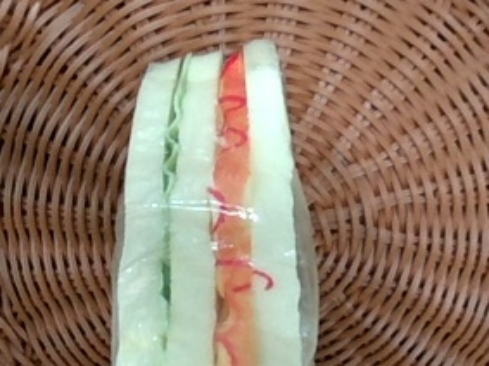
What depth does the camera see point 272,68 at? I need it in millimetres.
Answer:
214 millimetres
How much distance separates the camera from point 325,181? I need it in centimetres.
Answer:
24.6 centimetres
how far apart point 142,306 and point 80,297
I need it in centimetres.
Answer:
9.7 centimetres
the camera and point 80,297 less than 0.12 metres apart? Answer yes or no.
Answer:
no
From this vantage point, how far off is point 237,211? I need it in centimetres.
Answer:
18.5 centimetres
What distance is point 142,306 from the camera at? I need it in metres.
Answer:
0.175 metres
